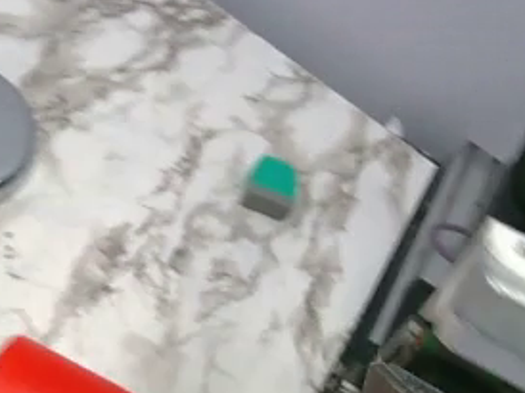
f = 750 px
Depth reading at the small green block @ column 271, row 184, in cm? approx. 67.1 cm
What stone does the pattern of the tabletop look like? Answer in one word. Marble
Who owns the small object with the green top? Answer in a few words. Can't tell from the photo
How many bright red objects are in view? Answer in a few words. One red object
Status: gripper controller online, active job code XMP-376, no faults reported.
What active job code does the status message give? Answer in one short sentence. The active job code is XMP-376.
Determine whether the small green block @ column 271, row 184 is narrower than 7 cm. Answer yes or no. yes
